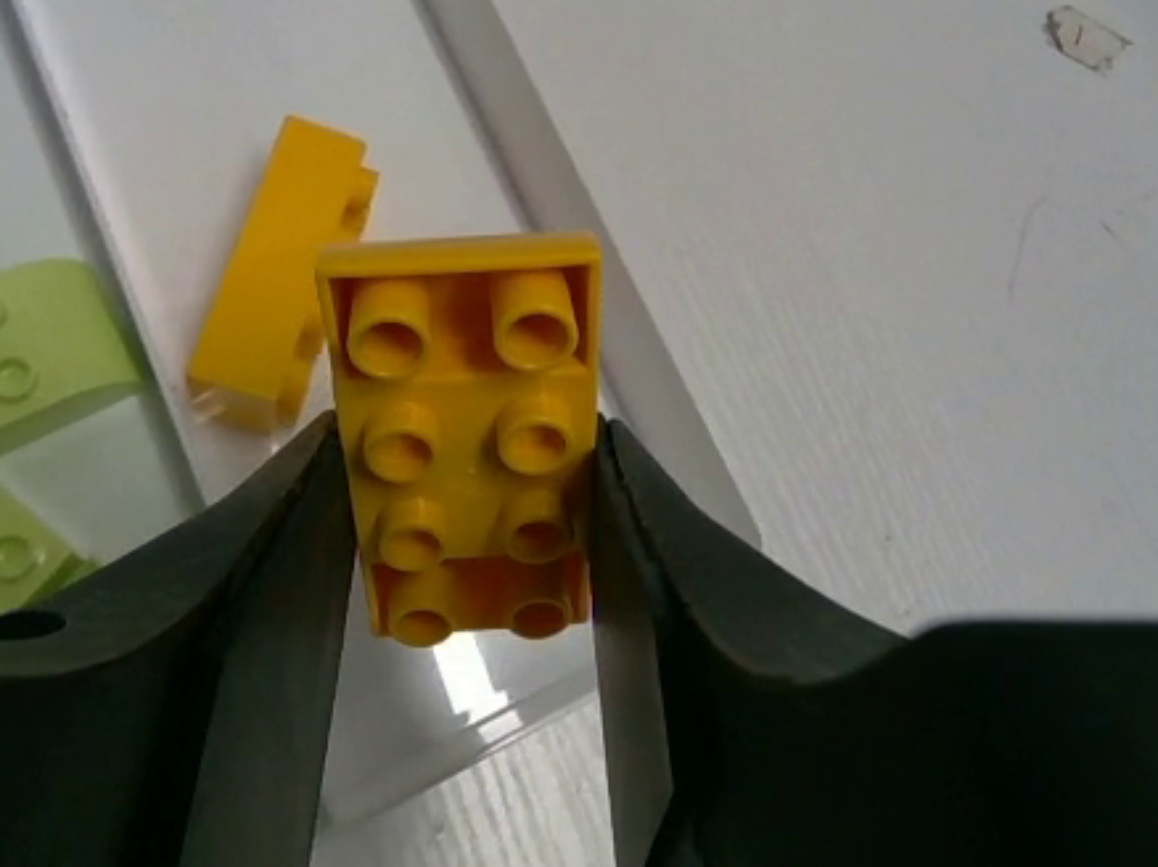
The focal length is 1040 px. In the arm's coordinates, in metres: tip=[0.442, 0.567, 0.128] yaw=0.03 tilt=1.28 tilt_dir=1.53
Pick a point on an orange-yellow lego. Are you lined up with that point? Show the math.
Orange-yellow lego: pixel (461, 442)
Spot straight below the gripper: (475, 442)
Error right in the image ≈ -0.006 m
Error up in the image ≈ -0.005 m
Image right, in the arm's axes = (cos(yaw), sin(yaw)) = (cos(0.03), sin(0.03)) = (1.000, 0.030)
Image up, in the arm's axes = (-sin(yaw), cos(yaw)) = (-0.030, 1.000)
Move = error right × image right + error up × image up = -0.006 × (1.000, 0.030) + (-0.005) × (-0.030, 1.000) = (-0.006, -0.005) m
New position = tip + move = (0.442, 0.567) + (-0.006, -0.005) = (0.436, 0.562) m
Length of the move = √((-0.006)² + (-0.005)²) = 0.008 m
Lined up (within 0.02 m)? 0.008 < 0.02, so yes
